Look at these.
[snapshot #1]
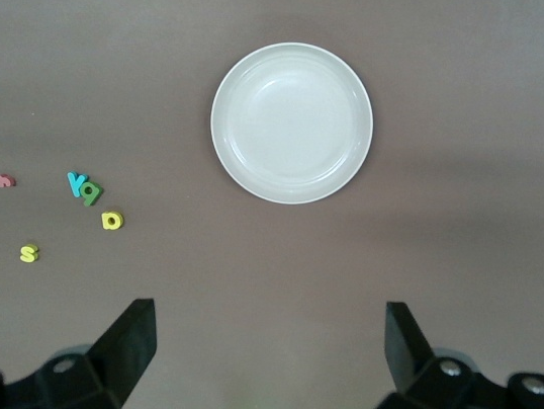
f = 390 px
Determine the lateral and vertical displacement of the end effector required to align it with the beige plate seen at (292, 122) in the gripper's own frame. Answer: Slide 5 mm to the right and 77 mm up.
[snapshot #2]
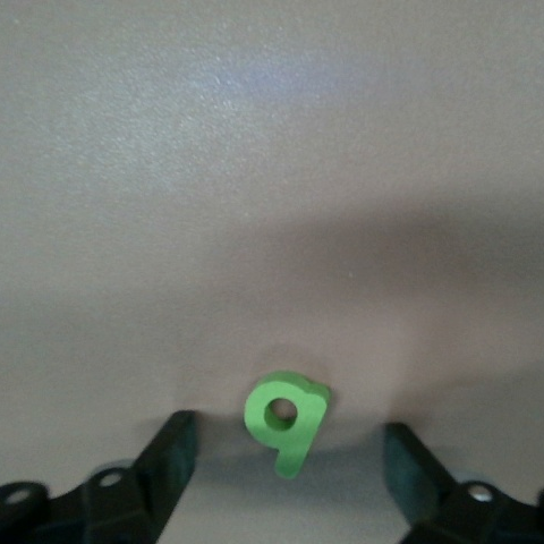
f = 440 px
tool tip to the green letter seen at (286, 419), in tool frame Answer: I'd say 2 mm to the left, 14 mm up and 17 mm back.
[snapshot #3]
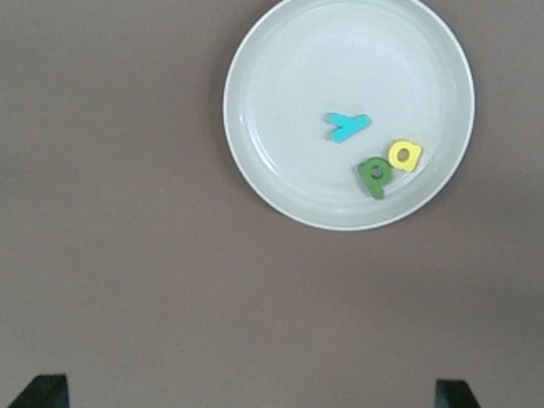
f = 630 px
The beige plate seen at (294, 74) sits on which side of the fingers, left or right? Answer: I'm going with right.
